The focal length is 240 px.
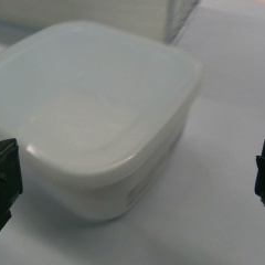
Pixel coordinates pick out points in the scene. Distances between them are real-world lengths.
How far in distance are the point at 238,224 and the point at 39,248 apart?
121 millimetres

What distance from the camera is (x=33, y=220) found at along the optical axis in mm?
149

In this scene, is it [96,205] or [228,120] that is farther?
[228,120]

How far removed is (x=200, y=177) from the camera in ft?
0.565

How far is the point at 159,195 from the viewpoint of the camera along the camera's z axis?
6.39 inches

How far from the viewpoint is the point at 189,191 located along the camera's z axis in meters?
0.165

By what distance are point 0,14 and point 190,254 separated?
370 millimetres

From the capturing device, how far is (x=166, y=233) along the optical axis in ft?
0.479

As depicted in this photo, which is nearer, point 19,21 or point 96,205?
point 96,205

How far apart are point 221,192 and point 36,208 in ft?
0.404

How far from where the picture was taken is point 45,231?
14.5 cm

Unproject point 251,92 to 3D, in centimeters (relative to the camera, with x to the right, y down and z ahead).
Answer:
(11.2, -3.8, 23.4)

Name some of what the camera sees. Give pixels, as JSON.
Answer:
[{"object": "container", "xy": [87, 104]}]

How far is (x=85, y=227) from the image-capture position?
14.8cm

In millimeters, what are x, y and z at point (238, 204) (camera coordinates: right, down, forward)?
(68, 47, 159)

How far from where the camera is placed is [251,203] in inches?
6.30

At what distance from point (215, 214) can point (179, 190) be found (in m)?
0.026

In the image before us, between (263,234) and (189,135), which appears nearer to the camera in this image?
(263,234)
